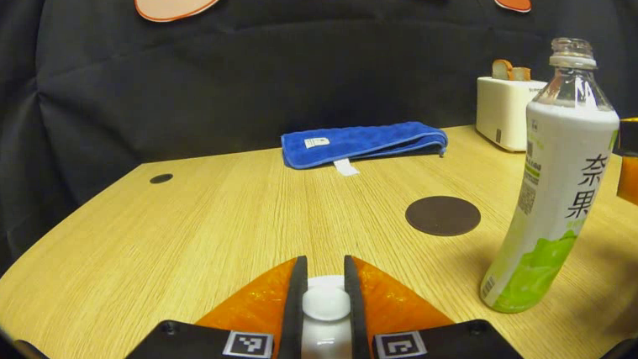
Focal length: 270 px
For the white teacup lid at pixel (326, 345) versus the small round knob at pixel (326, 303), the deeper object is the small round knob.
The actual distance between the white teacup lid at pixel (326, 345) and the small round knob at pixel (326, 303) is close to 2.5 centimetres.
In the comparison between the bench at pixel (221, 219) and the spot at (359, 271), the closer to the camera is the spot at (359, 271).
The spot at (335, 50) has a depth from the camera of 53.5 centimetres.
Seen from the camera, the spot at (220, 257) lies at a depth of 29.2 centimetres.
